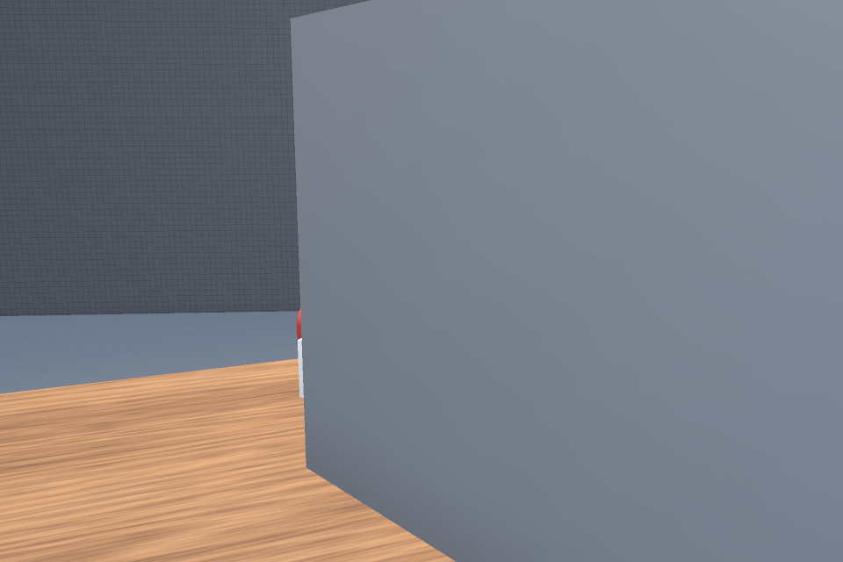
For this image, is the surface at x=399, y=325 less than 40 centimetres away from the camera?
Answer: Yes.
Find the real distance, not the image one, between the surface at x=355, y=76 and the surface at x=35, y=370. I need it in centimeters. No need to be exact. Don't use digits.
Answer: Two hundred eighty-one centimetres.
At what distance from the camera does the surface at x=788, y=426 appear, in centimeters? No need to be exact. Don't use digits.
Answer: Nineteen centimetres.
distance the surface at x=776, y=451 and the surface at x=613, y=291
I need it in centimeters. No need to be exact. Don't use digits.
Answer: Six centimetres.
